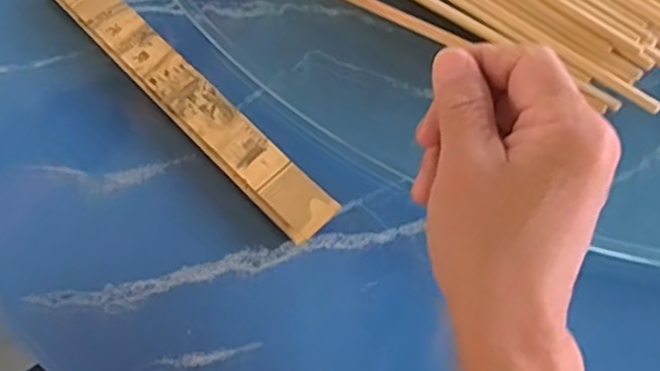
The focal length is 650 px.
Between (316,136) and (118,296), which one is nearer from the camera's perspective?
(118,296)

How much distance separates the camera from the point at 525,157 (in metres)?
0.263

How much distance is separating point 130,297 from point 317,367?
4.63 inches

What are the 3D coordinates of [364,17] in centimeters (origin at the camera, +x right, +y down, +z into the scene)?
(2.5, -12.3, 47.2)

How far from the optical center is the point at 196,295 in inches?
15.31

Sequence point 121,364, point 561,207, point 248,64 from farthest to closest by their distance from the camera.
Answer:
point 248,64 > point 121,364 > point 561,207

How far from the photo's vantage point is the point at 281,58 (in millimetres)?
455

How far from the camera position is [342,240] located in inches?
16.18

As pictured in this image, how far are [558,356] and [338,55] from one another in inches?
10.37

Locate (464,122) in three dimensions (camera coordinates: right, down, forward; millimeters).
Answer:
(56, -26, 275)

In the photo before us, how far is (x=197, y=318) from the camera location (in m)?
0.383

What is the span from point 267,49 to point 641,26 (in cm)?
24.8

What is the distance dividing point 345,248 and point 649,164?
0.214 m

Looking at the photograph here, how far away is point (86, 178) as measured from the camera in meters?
0.410

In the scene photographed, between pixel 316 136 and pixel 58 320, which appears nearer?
pixel 58 320

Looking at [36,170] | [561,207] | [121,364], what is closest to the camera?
[561,207]

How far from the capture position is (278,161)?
1.341 feet

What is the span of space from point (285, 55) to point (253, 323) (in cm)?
18.7

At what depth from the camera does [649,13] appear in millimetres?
427

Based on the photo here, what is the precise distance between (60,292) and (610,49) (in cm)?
37.6

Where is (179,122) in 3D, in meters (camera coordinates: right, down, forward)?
(-0.097, -0.041, 0.414)

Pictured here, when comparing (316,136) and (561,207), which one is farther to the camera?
(316,136)

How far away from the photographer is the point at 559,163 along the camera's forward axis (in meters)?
0.255
